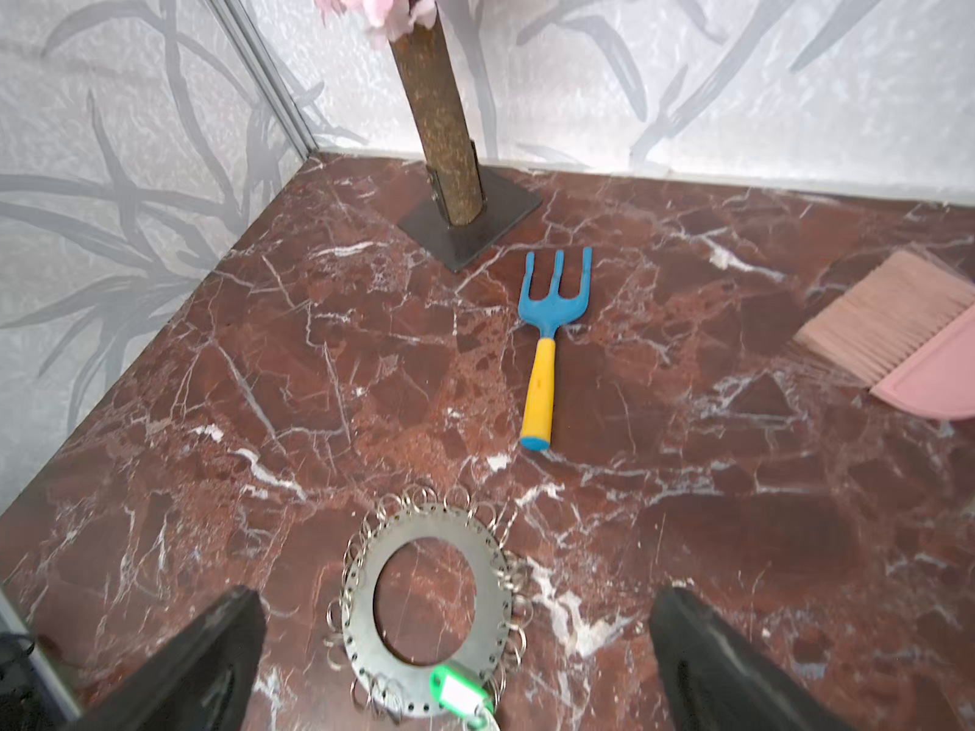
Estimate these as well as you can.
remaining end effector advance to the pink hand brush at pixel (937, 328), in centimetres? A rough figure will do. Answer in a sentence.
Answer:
Only counting the approach direction, the pink hand brush at pixel (937, 328) is forward of the fingertip plane by 24 centimetres.
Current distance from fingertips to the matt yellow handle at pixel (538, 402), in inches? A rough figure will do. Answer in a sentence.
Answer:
The straight-line distance between the gripper tips and the matt yellow handle at pixel (538, 402) is 11 inches.
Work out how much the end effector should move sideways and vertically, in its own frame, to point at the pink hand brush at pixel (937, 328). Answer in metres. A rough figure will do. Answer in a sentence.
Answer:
To center the pink hand brush at pixel (937, 328) on the tool axis, the gripper moves 0.37 metres right and 0.03 metres down.
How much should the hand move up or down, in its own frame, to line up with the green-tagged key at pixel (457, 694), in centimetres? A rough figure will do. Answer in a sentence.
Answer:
The up/down move of the end effector in its own frame that lines it up with the green-tagged key at pixel (457, 694) is 23 centimetres down.
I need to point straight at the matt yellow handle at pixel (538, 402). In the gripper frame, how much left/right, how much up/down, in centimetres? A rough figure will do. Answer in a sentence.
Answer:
The in-plane displacement from the gripper axis to the matt yellow handle at pixel (538, 402) amounts to 7 centimetres right and 10 centimetres down.
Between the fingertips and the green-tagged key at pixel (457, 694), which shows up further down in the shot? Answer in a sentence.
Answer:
In the shot, the green-tagged key at pixel (457, 694) appears further down.
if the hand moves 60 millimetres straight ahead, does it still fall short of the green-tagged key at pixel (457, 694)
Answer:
yes
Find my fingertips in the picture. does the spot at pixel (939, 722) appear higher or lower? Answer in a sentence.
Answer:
The spot at pixel (939, 722) is lower in the picture.
